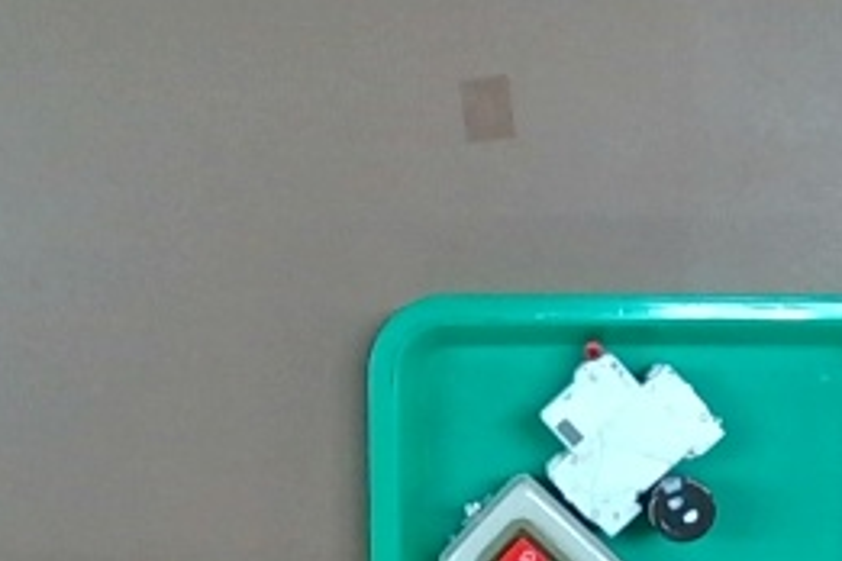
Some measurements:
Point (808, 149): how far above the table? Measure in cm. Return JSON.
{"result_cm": 0.0}
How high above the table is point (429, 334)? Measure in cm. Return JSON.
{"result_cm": 2.3}
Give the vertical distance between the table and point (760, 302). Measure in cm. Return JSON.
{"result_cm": 1.9}
